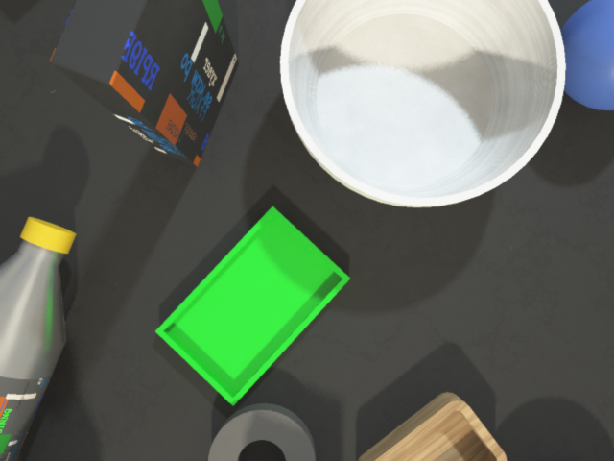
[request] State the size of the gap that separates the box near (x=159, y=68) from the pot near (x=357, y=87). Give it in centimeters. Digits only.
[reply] 4
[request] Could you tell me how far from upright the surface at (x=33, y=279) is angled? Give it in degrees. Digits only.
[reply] 51
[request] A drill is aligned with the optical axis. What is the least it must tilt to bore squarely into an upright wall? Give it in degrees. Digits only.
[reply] 86
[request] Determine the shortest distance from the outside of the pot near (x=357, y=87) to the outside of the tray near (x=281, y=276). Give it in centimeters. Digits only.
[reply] 4
